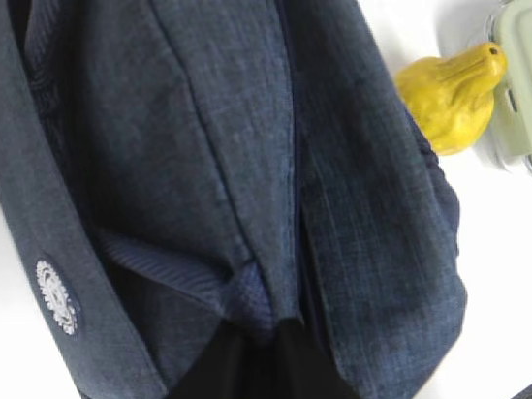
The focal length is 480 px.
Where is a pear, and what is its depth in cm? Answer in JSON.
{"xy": [449, 92], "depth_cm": 31.8}
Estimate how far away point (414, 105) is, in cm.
33.1
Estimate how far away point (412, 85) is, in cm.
33.2
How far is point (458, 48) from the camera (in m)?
0.399
